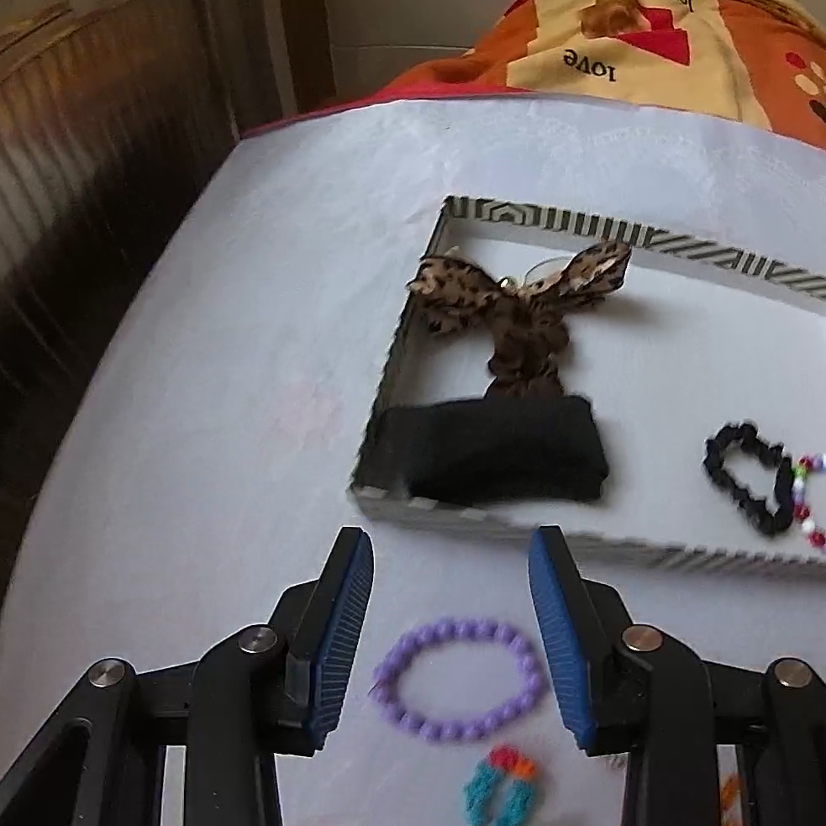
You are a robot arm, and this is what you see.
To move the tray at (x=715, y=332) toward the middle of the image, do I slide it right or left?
left
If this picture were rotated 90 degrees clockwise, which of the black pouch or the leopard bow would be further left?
the black pouch
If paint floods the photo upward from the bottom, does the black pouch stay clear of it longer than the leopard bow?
no
